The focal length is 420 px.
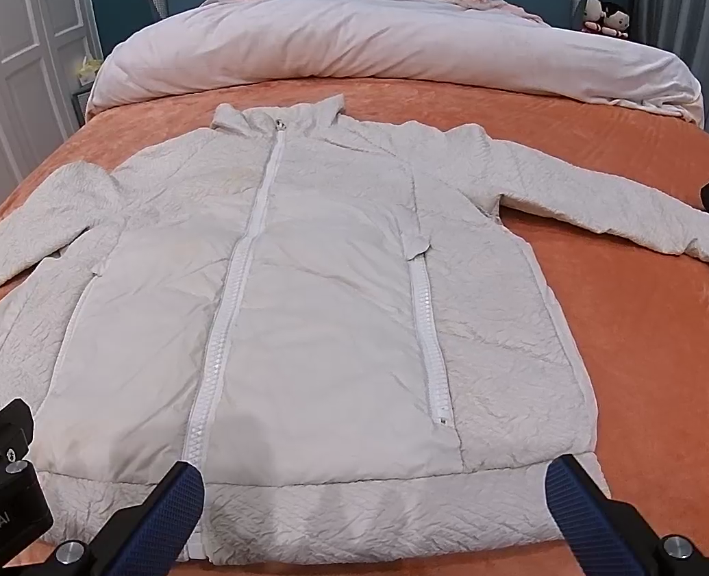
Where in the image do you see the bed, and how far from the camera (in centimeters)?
(644, 331), 31.3 centimeters

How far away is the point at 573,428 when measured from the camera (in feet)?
0.74

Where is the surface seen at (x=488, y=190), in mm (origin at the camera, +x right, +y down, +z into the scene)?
(140, -106, 429)

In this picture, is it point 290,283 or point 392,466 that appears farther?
point 290,283

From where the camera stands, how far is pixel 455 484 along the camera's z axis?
19.8cm

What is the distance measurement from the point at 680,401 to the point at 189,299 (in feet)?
1.30

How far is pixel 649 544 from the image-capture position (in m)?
0.06

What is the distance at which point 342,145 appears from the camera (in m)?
0.54

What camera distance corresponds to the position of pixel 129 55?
0.89 m

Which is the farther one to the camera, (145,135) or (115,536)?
(145,135)

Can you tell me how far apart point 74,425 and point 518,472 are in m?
0.28

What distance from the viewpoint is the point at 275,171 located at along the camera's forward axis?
494 mm

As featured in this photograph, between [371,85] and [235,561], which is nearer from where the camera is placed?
[235,561]

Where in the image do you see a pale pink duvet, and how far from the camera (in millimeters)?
(372,44), 843 millimeters

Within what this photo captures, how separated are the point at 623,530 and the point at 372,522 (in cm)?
14.3

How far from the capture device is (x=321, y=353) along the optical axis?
260 millimetres

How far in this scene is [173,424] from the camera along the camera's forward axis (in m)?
0.22

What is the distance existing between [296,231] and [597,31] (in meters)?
2.05

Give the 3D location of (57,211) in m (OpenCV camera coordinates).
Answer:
(-0.389, -0.114, 0.451)
